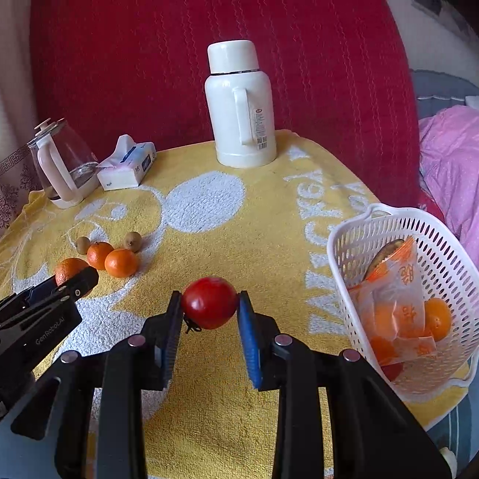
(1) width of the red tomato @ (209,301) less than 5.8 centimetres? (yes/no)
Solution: yes
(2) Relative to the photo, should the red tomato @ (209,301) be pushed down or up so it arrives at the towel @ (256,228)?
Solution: up
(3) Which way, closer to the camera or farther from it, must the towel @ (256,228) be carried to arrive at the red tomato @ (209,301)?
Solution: closer
